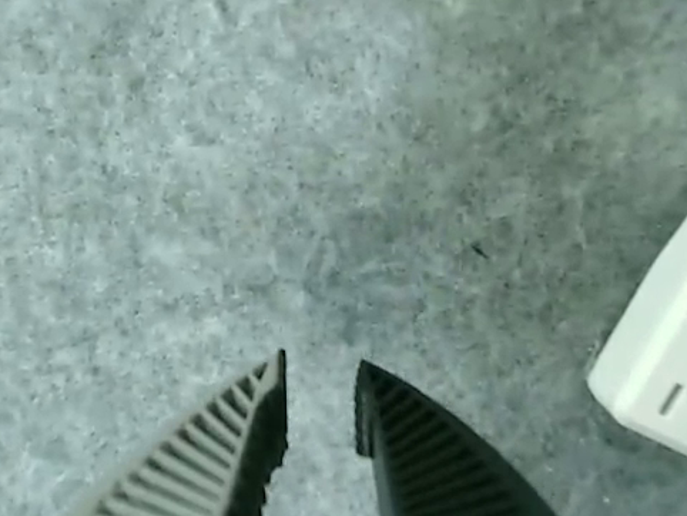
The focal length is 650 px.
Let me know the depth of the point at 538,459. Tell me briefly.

Around 132 mm.

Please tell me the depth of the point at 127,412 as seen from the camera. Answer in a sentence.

It's roughly 134 mm from the lens.

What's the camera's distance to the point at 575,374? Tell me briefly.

Somewhere near 130 mm.

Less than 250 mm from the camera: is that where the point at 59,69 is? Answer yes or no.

yes

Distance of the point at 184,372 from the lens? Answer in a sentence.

Its depth is about 133 mm.

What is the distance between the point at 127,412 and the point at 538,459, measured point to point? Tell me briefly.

approx 85 mm

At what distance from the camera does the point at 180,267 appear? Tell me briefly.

Estimated at 131 mm.

